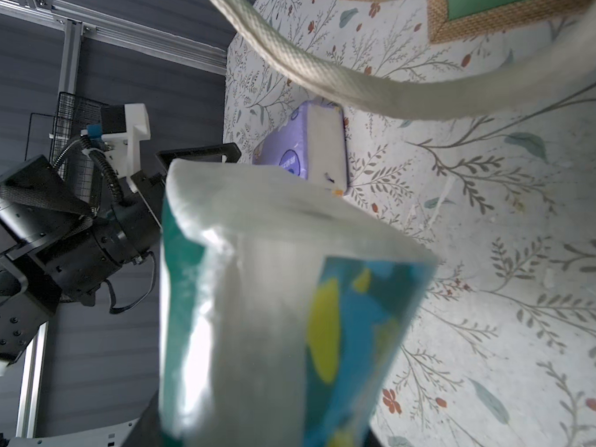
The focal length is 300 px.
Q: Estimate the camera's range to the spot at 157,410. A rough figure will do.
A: 7 cm
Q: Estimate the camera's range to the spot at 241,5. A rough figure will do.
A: 13 cm
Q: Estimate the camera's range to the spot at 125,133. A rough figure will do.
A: 27 cm
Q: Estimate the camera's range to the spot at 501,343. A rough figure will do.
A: 21 cm
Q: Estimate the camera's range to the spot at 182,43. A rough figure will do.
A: 73 cm
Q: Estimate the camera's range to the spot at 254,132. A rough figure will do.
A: 57 cm
